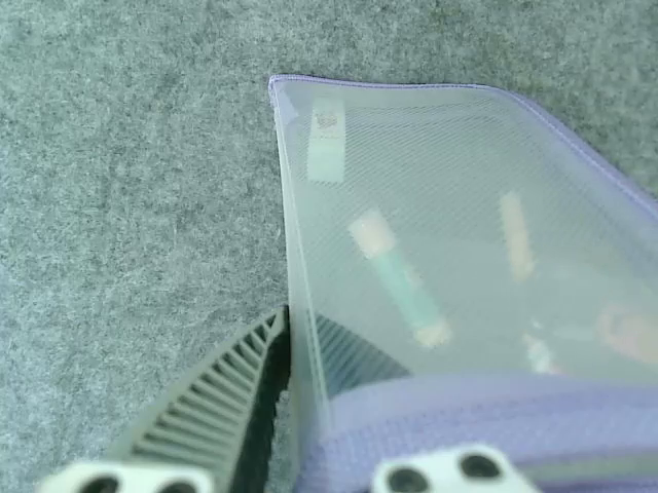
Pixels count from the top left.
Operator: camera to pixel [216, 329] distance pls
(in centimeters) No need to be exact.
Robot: 25 centimeters.
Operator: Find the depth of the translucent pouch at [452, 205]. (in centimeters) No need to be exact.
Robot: 23 centimeters.
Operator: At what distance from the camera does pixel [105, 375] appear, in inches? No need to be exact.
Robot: 10 inches.
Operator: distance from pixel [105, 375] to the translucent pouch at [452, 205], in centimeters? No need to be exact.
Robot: 20 centimeters.
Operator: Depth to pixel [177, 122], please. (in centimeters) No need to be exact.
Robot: 24 centimeters.
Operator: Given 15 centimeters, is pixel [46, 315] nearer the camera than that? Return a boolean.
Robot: False
